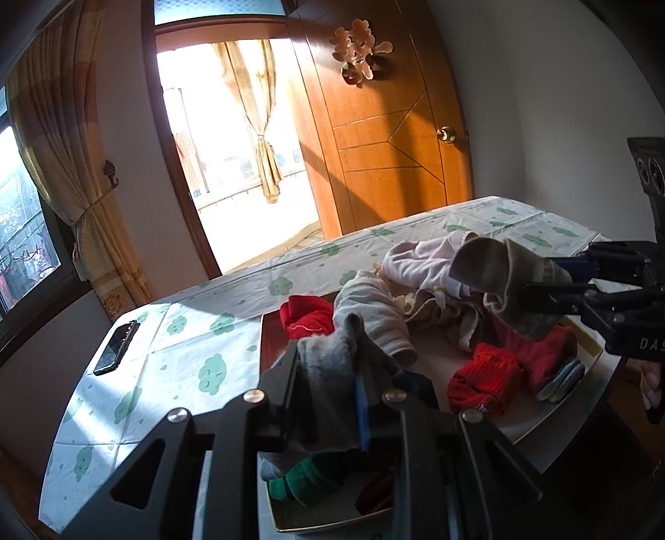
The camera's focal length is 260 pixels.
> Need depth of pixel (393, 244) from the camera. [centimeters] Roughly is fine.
47 cm
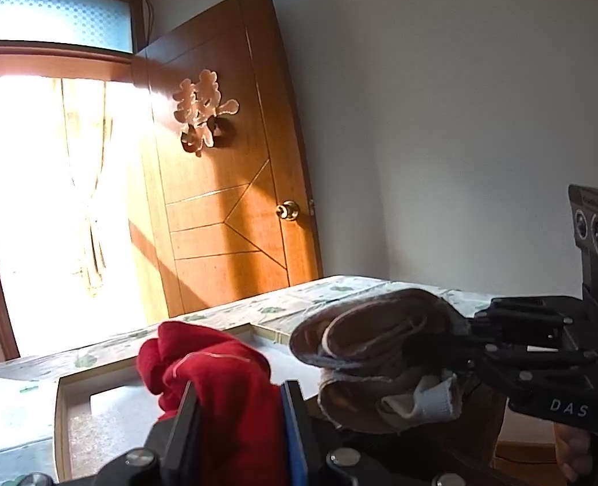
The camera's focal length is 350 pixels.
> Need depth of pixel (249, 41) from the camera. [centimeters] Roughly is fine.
109 cm
